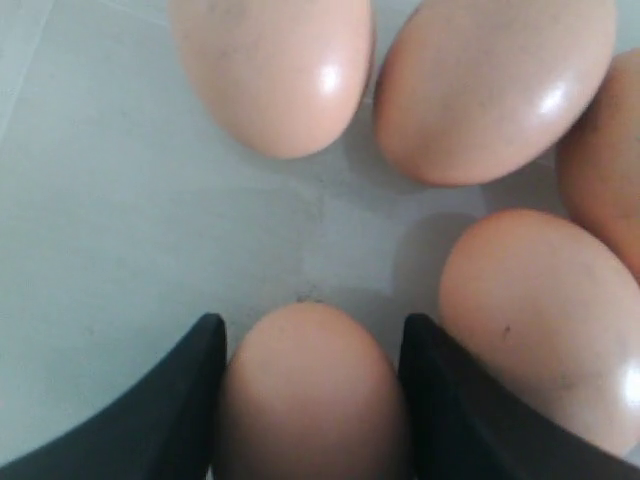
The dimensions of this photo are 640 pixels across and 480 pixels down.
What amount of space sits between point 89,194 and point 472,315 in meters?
0.101

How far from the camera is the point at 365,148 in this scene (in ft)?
0.448

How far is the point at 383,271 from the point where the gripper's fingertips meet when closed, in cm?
3.0

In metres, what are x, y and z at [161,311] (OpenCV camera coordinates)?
(-0.042, 0.025, 0.132)

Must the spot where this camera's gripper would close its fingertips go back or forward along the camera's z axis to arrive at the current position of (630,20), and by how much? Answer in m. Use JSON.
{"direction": "forward", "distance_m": 0.023}

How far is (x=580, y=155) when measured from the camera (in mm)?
115

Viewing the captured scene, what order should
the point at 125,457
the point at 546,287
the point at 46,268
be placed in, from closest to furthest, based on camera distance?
the point at 125,457 → the point at 546,287 → the point at 46,268

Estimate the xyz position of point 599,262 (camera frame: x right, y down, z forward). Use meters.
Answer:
(0.054, 0.008, 0.096)

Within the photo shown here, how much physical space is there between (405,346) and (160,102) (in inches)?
3.53

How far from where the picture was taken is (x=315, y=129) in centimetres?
10.1

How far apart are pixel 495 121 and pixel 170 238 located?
86mm

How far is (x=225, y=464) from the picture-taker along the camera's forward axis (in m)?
0.091

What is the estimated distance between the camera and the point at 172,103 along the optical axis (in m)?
0.134

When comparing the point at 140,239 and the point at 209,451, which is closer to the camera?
the point at 209,451

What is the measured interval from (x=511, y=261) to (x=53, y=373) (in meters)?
0.116

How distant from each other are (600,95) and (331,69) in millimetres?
64

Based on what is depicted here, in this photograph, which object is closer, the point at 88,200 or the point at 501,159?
the point at 501,159

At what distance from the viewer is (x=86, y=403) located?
13.0 centimetres

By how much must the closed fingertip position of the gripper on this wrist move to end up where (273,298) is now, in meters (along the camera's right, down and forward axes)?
(-0.012, -0.010, 0.013)

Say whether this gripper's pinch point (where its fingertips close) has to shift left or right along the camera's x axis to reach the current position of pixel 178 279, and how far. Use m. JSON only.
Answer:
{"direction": "left", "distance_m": 0.037}

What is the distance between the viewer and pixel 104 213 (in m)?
0.132

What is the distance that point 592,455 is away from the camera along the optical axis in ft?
0.210

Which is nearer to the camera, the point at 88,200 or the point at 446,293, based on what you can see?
the point at 446,293

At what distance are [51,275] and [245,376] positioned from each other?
6.8cm

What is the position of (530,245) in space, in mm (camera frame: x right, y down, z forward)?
(42, 5, 98)

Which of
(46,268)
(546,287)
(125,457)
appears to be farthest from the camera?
(46,268)

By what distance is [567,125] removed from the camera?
0.102m
